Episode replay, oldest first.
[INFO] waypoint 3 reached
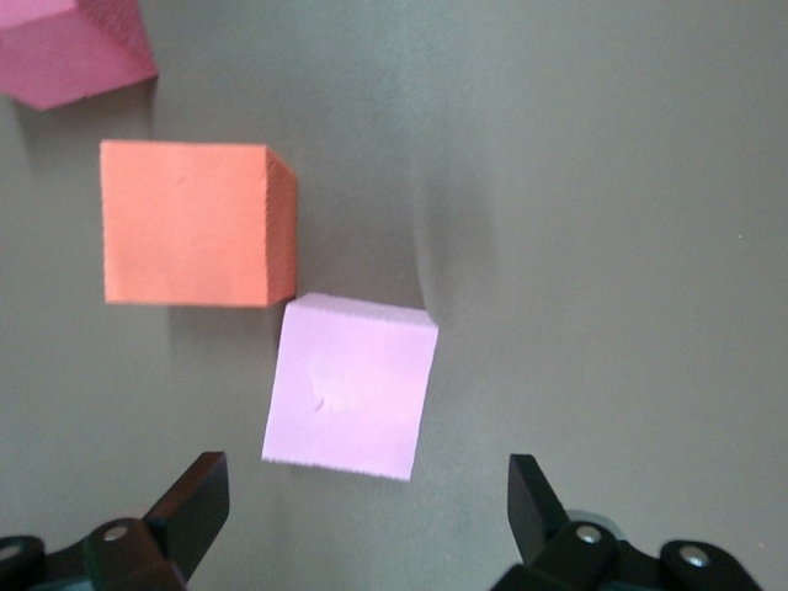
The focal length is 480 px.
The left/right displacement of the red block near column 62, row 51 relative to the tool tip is 124 millimeters to the left.
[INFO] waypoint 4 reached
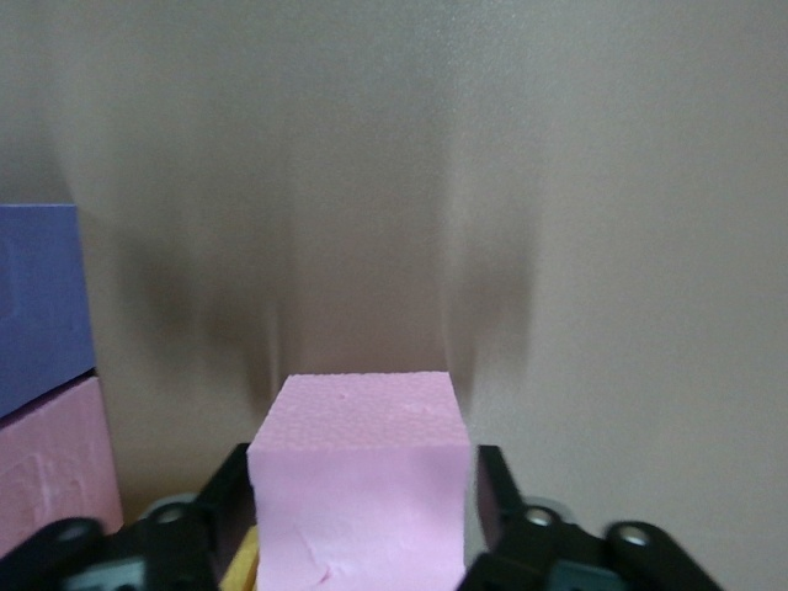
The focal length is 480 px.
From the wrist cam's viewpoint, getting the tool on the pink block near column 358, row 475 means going up.
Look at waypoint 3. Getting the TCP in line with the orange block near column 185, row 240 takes 69 millimeters to the left and 83 millimeters up.
